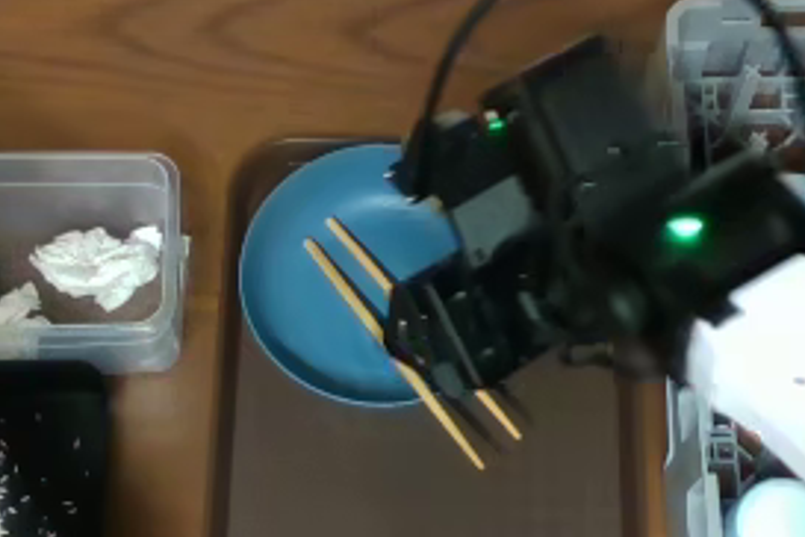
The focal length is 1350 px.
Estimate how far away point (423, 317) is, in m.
0.684
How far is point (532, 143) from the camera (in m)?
0.593
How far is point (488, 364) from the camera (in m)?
0.677
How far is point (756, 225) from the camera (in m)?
0.522
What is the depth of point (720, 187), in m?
0.535
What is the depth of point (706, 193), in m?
0.535
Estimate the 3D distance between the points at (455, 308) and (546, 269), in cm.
5.2
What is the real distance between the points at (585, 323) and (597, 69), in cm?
12.2
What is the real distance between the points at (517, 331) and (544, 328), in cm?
1.9
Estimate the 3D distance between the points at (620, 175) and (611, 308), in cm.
6.9
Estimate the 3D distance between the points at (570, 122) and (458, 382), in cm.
17.4
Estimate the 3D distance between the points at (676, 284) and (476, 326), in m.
0.175
